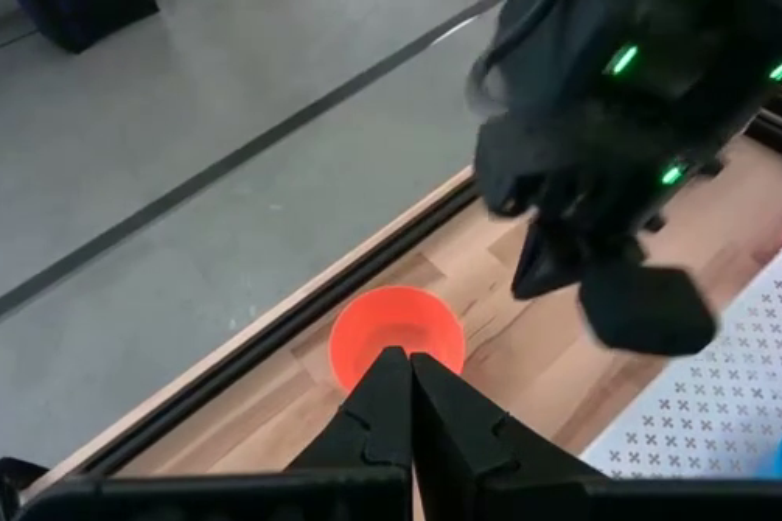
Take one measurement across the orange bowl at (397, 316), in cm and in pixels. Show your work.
Actual size: about 11.7 cm
Edge pixels: (330, 345), (459, 323)
Size in the image = sqrt((459 - 330)^2 + (345 - 323)^2) = 131 px
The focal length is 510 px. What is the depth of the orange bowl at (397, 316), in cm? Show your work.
Distance = focal length * actual size / size in the image = 510 * 11.7 / 131 = 45.5 cm
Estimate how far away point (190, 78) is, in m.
2.067
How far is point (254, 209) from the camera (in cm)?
169.1
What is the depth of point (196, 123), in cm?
192.9
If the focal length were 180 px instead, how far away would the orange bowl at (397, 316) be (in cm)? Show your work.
Distance = focal length * actual size / size in the image = 180 * 11.7 / 131 = 16.1 cm
